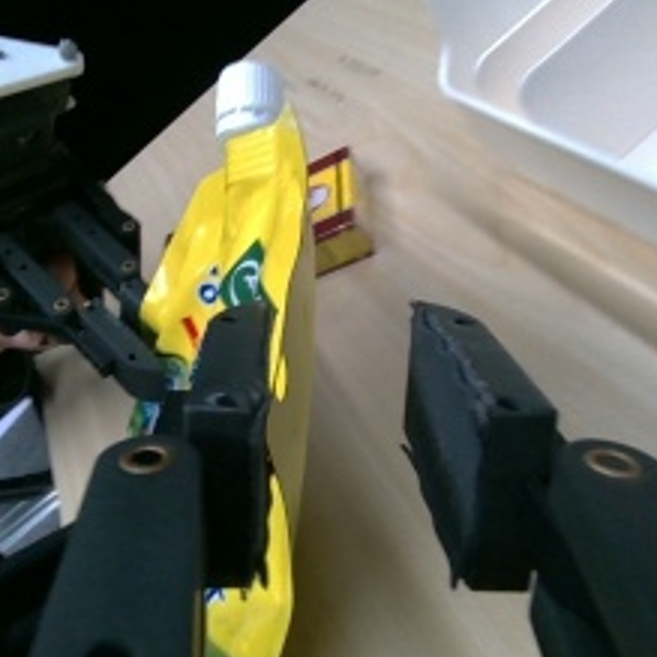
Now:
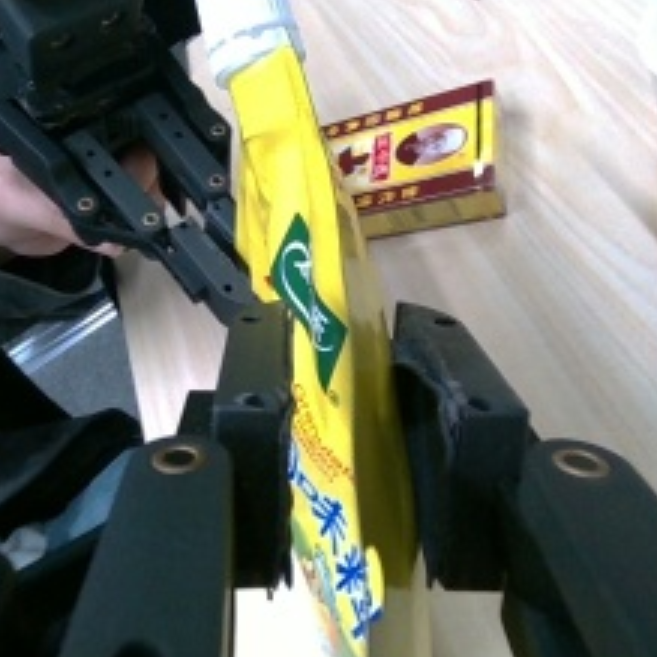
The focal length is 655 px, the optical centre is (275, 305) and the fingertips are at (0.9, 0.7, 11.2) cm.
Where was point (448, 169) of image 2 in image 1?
[323, 215]
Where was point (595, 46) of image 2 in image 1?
[433, 114]
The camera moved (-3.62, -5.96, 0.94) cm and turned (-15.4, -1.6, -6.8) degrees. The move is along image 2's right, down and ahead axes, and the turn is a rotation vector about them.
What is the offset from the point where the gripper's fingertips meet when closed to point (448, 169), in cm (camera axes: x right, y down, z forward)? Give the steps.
Match in image 1: (323, 215)
Lens distortion: small
Corrected for the turn = (323, 215) rotated by (15.4, 1.6, 6.8) degrees = (368, 32)
Parallax in y = 32 - 169 = -137 px
Pixels from centre = 32 - 305 = -273 px
Depth = (focal length × move down - pixels from centre × move ahead) / parallax = (655 × (-5.96) - (-273) × 0.94) / (-137) = (-3903.8 - (-256.62)) / (-137) = -3647.18 / (-137) = 26.6 cm
Right of the camera = (x - centre x) × depth / focal length = (448 - 275) × 26.6 / 655 = 7.0 cm
Down from the camera = (y - centre y) × depth / focal length = (169 - 305) × 26.6 / 655 = -5.5 cm
Offset = (right, down, depth) - fingertips = (7.0, -5.5, 26.6) - (0.9, 0.7, 11.2) = (6.1, -6.2, 15.4) cm
Would the fingertips close on that exact spot? no
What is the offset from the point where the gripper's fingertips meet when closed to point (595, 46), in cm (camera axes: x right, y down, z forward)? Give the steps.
Match in image 1: (433, 114)
Lens distortion: small
Corrected for the turn = (433, 114) rotated by (15.4, 1.6, 6.8) degrees = (509, -76)
Parallax in y = -76 - 46 = -122 px
Pixels from centre = -76 - 305 = -381 px
Depth = (focal length × move down - pixels from centre × move ahead) / parallax = (655 × (-5.96) - (-381) × 0.94) / (-122) = (-3903.8 - (-358.14)) / (-122) = -3545.66 / (-122) = 29.1 cm
Right of the camera ≈ 14.3 cm
Down from the camera ≈ -11.6 cm
Offset = (right, down, depth) - fingertips = (14.3, -11.6, 29.1) - (0.9, 0.7, 11.2) = (13.4, -12.3, 17.9) cm
Would the fingertips close on that exact spot? no
